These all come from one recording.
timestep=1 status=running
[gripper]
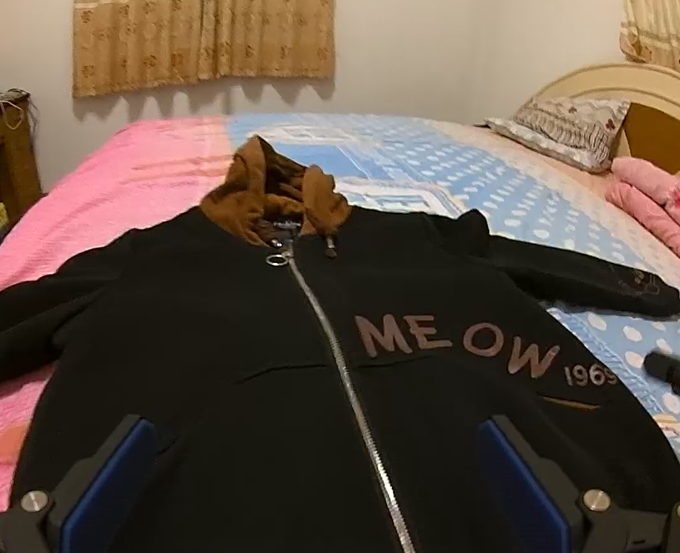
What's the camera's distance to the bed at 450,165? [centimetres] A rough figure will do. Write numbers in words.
eighty-five centimetres
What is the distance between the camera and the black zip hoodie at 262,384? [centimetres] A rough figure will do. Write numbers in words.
twenty-five centimetres
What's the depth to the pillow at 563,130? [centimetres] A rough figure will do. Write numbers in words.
one hundred twenty-six centimetres
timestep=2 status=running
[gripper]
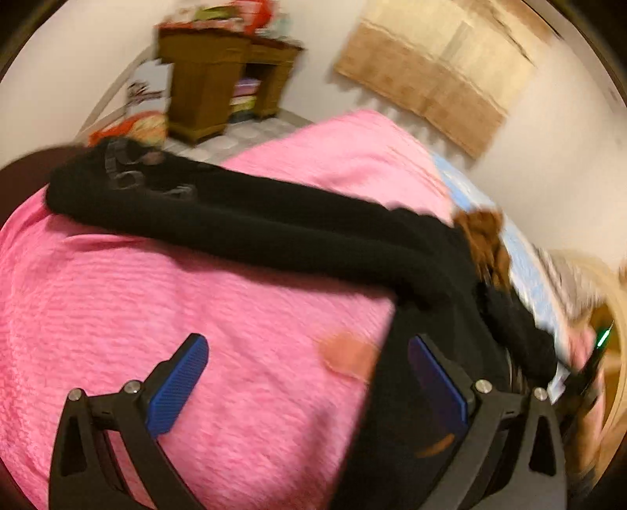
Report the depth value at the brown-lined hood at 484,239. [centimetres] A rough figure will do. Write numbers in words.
thirty-seven centimetres
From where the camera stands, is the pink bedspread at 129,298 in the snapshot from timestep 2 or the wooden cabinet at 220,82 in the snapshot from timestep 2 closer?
the pink bedspread
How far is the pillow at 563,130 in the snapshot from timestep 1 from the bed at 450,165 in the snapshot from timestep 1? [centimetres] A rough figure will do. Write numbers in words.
eighty-one centimetres
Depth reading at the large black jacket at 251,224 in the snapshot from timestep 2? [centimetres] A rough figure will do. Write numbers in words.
eighteen centimetres
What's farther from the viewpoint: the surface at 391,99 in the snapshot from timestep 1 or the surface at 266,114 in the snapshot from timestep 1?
the surface at 391,99 in the snapshot from timestep 1
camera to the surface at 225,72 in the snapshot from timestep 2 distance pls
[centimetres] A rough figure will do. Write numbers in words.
ninety-five centimetres
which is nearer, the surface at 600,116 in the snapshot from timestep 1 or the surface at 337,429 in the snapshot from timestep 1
the surface at 337,429 in the snapshot from timestep 1
